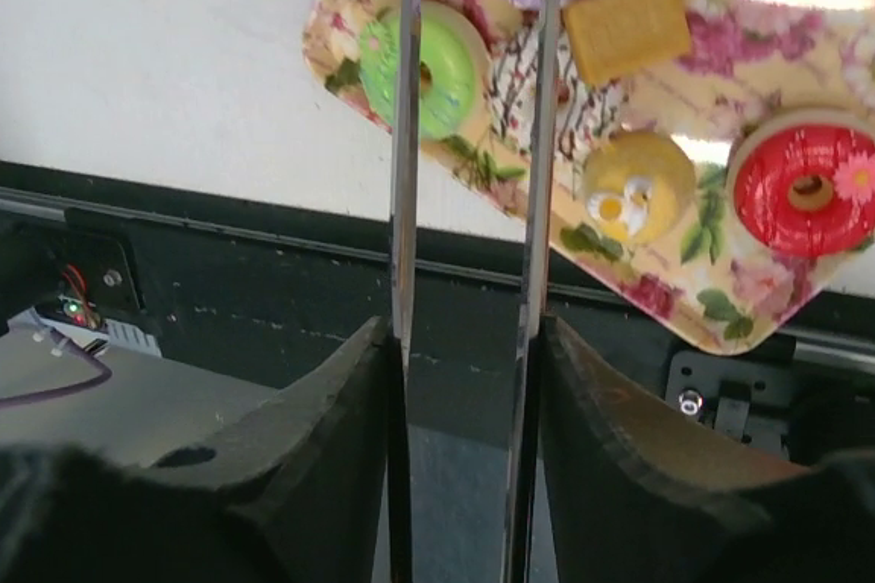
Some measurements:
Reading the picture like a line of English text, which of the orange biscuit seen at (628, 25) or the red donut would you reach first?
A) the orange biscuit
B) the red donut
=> A
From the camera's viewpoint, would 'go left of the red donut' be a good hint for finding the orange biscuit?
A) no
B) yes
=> B
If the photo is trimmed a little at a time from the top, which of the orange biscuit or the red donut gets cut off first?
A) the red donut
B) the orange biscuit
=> B
